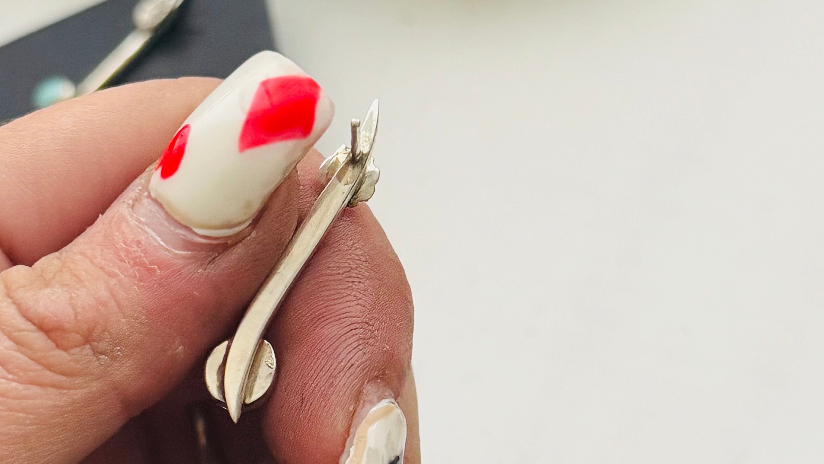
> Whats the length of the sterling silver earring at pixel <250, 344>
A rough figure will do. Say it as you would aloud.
four centimetres
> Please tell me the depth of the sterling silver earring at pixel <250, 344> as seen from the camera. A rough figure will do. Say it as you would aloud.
seventeen centimetres
